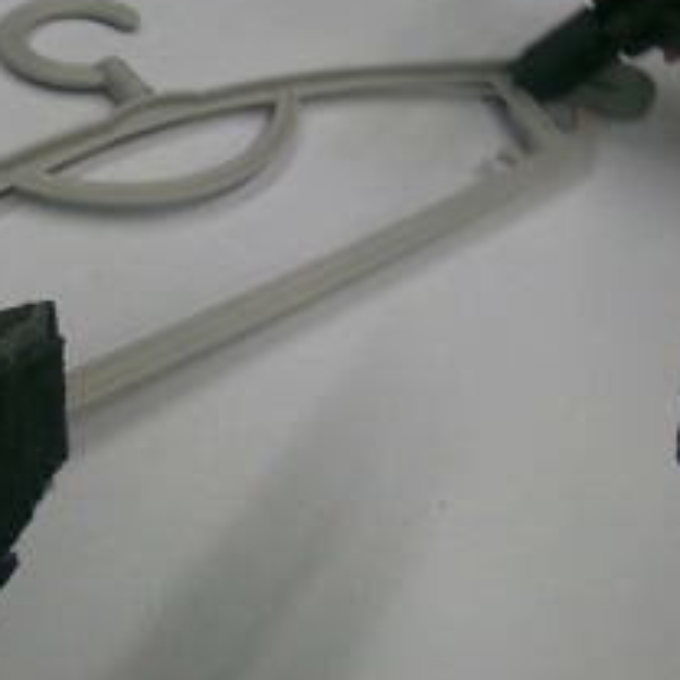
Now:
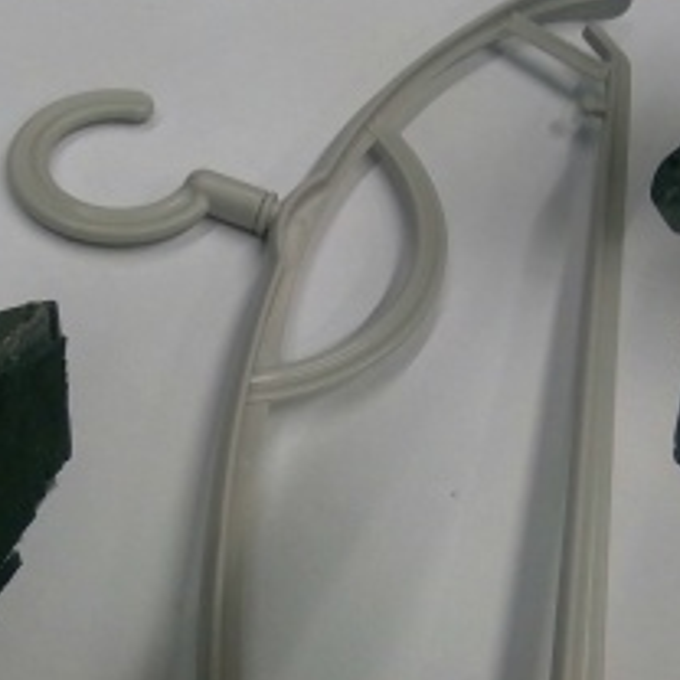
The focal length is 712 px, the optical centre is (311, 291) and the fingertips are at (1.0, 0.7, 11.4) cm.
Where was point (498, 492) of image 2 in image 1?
[481, 500]
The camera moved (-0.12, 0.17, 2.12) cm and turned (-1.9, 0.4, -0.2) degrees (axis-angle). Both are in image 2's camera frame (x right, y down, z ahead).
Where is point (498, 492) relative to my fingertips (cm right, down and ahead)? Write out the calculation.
Same point in image 1: (481, 500)
Lens distortion: small
With the camera's turn undone = (481, 500) rotated by (1.9, -0.4, 0.2) degrees = (474, 475)
Shift in x = 474 - 498 = -24 px
Pixels from centre = 474 - 311 = 163 px
Depth = (focal length * move right - pixels from centre * move ahead) / shift = (712 * (-0.12) - 163 * 2.12) / (-24) = (-85.44 - 345.56) / (-24) = -431 / (-24) = 18.0 cm
Right of the camera = (x - centre x) * depth / focal length = (498 - 311) * 18.0 / 712 = 4.7 cm
Down from the camera = (y - centre y) * depth / focal length = (492 - 291) * 18.0 / 712 = 5.1 cm
Offset = (right, down, depth) - fingertips = (4.7, 5.1, 18.0) - (1.0, 0.7, 11.4) = (3.7, 4.4, 6.6) cm
If I closed now, would that point be between the fingertips? no
